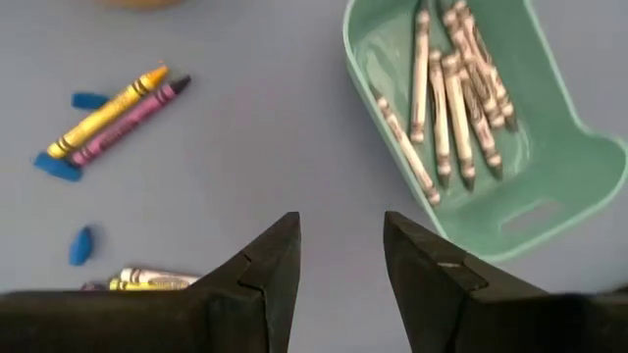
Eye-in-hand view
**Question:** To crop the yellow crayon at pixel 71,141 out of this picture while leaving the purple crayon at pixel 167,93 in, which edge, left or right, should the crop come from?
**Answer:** left

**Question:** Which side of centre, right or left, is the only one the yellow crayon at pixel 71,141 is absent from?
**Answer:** right

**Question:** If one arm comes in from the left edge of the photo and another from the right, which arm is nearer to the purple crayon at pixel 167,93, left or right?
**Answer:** left

